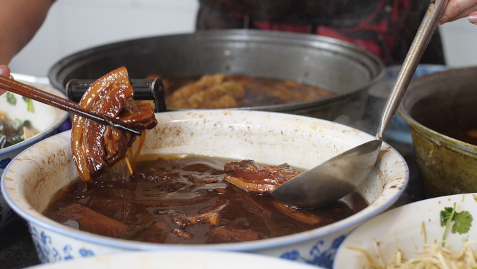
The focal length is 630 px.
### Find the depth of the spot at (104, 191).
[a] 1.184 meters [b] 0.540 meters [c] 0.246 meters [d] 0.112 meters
[b]

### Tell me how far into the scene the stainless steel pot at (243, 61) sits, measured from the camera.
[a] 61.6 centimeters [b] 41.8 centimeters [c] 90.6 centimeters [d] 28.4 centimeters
[c]

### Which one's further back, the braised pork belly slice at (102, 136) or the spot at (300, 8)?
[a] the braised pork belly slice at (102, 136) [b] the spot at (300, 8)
[b]

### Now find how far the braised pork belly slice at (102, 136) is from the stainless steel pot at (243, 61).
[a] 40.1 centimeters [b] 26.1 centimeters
[a]

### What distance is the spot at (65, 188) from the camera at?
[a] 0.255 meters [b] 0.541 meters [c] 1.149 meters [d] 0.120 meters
[b]

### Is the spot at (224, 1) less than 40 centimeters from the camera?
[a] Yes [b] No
[b]

